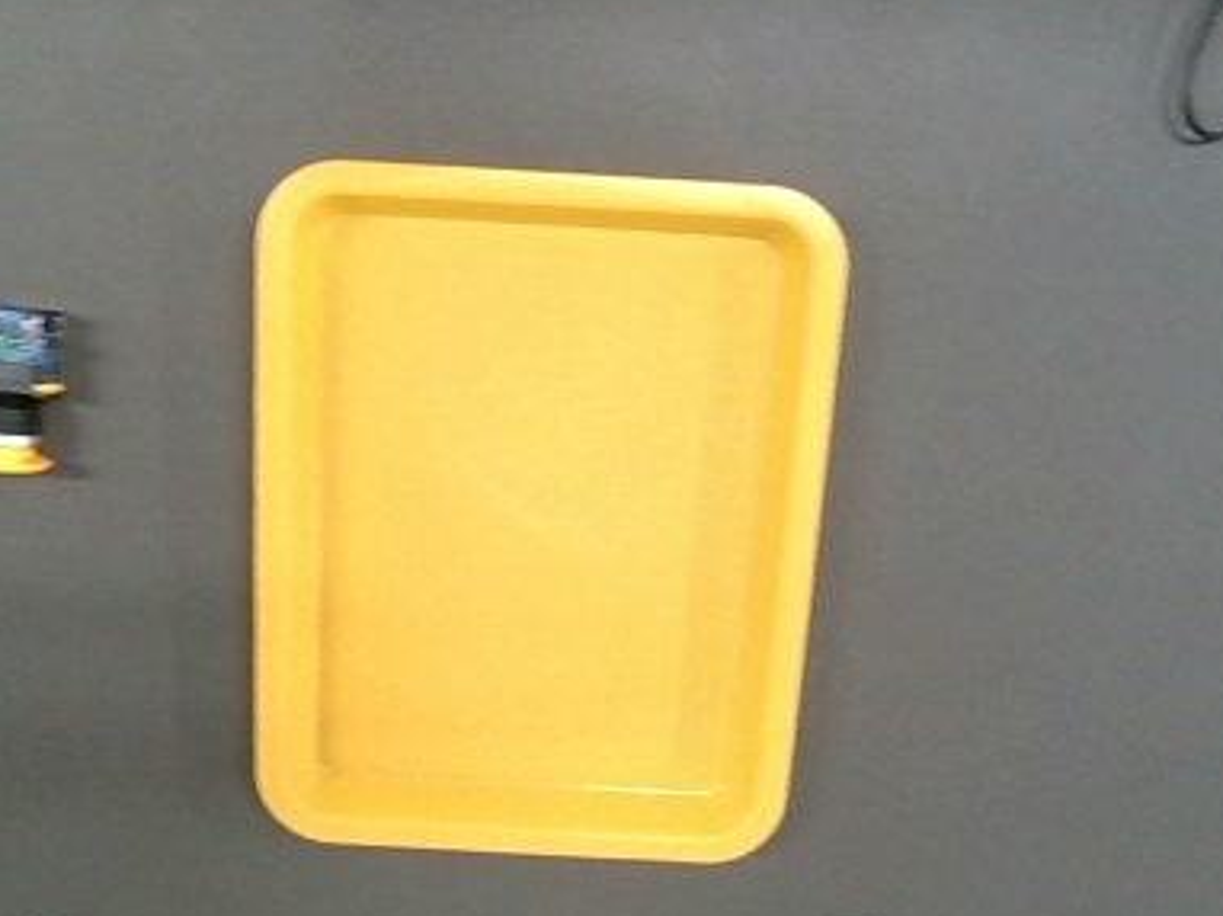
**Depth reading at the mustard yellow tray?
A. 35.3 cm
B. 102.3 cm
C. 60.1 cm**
C

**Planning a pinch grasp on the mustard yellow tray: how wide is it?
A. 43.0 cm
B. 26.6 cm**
B

